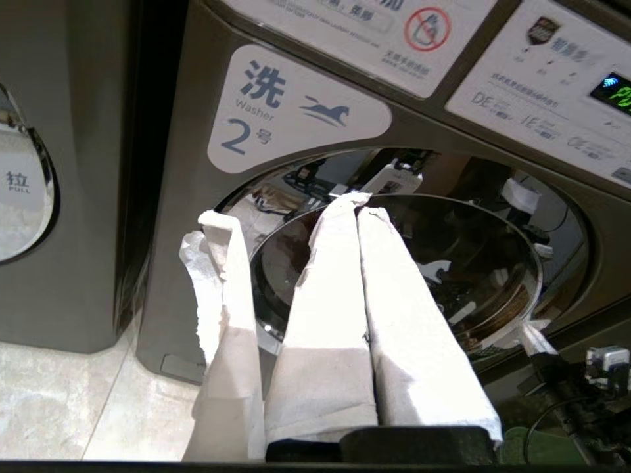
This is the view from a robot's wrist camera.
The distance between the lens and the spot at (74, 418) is 914 mm.
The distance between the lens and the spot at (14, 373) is 931 mm.
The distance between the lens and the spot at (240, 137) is 429 mm.
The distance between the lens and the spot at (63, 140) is 465 mm.
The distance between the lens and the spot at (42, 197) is 526 mm.
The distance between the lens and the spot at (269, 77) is 372 mm.
